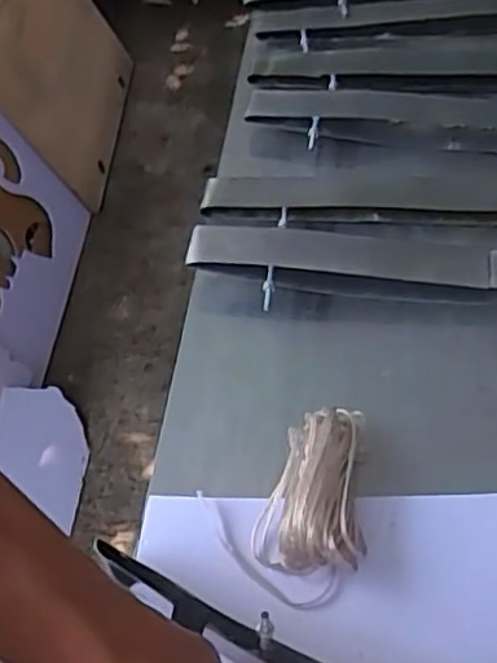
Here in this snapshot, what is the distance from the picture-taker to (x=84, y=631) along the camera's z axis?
0.27 m

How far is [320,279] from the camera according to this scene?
0.64 m

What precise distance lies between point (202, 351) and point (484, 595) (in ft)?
1.00

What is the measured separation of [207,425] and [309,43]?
50.6cm

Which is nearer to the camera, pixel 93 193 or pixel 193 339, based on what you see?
pixel 193 339

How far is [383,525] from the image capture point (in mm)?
519

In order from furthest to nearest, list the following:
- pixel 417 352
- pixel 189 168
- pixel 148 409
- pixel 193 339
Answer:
pixel 189 168
pixel 148 409
pixel 193 339
pixel 417 352

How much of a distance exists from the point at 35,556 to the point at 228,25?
2231 millimetres

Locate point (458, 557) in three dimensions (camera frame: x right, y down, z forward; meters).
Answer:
(0.146, 0.156, 0.507)

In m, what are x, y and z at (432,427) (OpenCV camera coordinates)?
(0.141, 0.074, 0.565)

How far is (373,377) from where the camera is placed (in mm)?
591

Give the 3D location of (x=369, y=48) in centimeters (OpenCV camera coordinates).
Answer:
(13.6, -31.6, 84.5)

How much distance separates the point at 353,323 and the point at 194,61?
1761 millimetres

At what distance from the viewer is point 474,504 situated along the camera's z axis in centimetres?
52.1

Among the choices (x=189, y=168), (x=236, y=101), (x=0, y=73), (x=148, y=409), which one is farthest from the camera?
(x=189, y=168)

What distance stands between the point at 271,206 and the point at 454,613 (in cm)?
39.0

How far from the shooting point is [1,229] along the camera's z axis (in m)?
1.57

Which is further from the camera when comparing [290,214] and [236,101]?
[236,101]

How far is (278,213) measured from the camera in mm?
702

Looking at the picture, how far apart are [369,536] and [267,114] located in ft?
1.46

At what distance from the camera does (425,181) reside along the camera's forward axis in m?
0.69

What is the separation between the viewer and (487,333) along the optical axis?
0.62m

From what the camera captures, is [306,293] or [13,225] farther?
[13,225]
